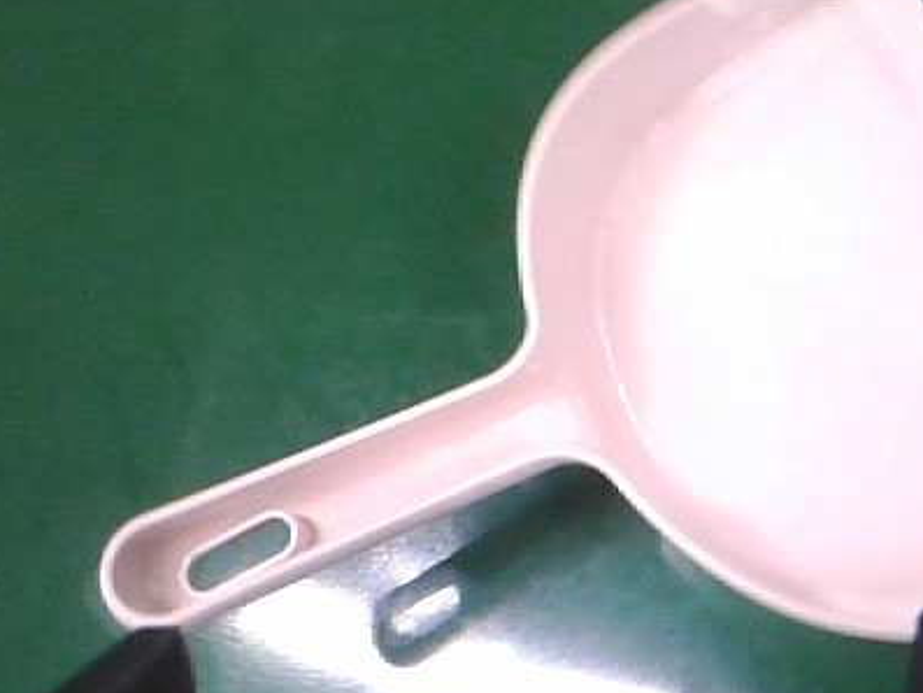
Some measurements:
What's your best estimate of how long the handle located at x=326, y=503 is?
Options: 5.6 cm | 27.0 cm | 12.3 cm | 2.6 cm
12.3 cm
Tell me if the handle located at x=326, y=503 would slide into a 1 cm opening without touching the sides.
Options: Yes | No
No
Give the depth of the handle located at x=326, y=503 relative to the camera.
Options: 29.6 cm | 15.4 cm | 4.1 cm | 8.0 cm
29.6 cm
